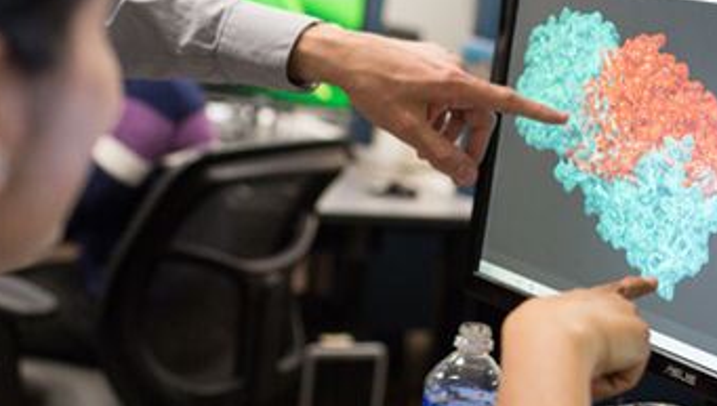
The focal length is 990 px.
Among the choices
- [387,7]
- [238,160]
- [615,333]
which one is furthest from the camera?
[387,7]

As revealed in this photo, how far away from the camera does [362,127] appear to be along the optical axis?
2.89 m

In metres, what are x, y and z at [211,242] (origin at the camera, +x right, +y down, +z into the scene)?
(-0.24, 0.06, 1.65)

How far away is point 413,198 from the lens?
2318 millimetres

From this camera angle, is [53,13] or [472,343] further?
[472,343]

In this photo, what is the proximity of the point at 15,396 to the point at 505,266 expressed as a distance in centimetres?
99

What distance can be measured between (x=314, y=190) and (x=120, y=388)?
0.45 m

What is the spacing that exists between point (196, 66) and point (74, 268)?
3.78 ft

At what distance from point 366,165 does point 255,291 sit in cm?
102

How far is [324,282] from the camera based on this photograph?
8.85 feet

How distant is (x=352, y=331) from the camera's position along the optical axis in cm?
251

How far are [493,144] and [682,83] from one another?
194 millimetres

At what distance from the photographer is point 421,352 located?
9.89ft

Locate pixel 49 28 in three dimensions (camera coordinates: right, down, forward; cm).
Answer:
(-14, -8, 45)

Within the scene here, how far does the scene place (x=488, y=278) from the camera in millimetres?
906

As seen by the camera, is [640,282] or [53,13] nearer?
[53,13]

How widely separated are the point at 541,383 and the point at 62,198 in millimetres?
288

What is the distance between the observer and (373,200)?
7.44 feet

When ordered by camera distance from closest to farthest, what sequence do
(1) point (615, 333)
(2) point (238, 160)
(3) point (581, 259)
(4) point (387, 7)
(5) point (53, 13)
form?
(5) point (53, 13), (1) point (615, 333), (3) point (581, 259), (2) point (238, 160), (4) point (387, 7)

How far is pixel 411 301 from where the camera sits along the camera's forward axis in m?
2.75

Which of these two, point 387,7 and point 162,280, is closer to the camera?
point 162,280

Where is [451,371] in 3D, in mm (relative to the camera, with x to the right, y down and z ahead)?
(87, 156, 930)

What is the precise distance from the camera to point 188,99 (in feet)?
6.25
